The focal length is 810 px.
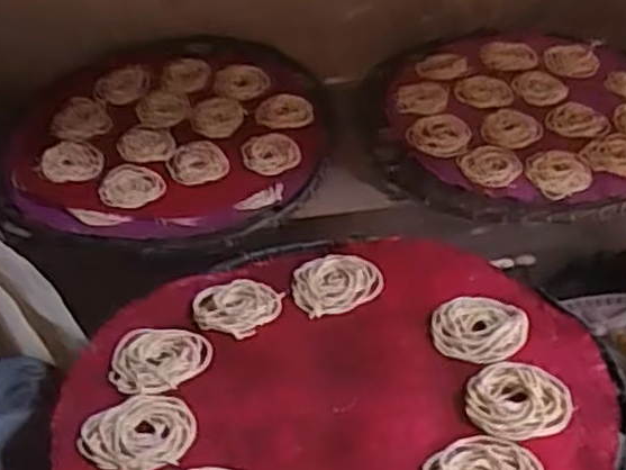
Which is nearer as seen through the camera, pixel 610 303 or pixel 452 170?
pixel 452 170

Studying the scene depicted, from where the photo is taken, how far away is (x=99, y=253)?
824 millimetres

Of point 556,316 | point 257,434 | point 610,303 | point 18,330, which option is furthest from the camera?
point 610,303

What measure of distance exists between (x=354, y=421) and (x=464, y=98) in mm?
588

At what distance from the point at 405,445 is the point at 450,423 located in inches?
1.48

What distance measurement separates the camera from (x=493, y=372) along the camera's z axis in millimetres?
547

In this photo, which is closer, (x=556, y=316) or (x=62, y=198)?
(x=556, y=316)

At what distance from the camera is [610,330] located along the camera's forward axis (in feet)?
3.96

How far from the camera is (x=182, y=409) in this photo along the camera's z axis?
1.740 feet

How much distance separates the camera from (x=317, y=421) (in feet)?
1.72

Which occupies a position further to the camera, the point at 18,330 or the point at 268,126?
the point at 268,126

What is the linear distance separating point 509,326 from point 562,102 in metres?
0.51

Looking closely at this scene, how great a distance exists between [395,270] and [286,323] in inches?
4.19

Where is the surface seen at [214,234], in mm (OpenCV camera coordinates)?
(-101, -1, 829)

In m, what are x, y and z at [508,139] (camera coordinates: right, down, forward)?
(0.228, -0.111, 0.934)

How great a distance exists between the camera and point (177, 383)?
556 millimetres

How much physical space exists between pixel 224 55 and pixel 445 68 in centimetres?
29.7

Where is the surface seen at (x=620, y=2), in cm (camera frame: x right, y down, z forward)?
(49.7, -37.4, 128.6)

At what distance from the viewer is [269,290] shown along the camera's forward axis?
638 mm

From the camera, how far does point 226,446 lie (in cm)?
50.7

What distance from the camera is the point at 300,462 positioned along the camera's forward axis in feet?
1.62

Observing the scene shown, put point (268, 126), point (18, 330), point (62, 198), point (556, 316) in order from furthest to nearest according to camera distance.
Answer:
point (268, 126)
point (62, 198)
point (18, 330)
point (556, 316)

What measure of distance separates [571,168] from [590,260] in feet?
1.71
